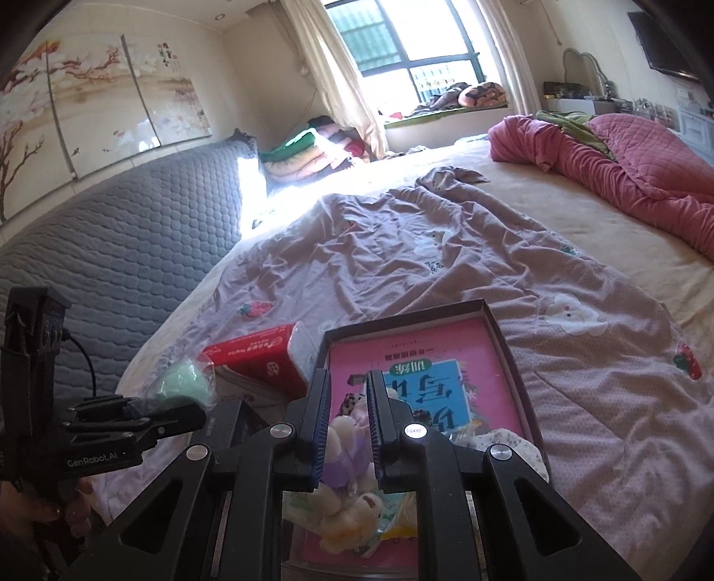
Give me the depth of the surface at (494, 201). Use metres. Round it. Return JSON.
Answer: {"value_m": 0.56}
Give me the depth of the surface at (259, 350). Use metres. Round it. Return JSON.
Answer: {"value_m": 0.33}
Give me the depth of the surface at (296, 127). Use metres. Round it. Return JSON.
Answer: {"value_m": 2.39}
